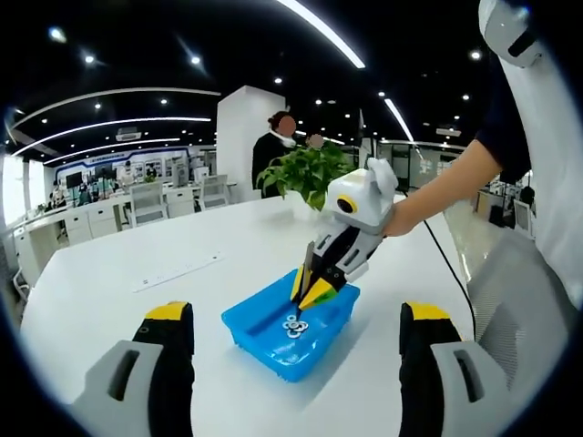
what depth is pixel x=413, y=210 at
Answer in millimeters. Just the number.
234
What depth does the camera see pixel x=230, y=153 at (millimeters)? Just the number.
3280
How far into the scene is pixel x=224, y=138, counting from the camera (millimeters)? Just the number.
3343
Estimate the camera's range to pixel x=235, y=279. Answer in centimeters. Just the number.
38.2
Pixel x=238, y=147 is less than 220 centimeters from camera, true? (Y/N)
N
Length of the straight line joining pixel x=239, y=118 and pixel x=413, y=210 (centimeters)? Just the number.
348.8
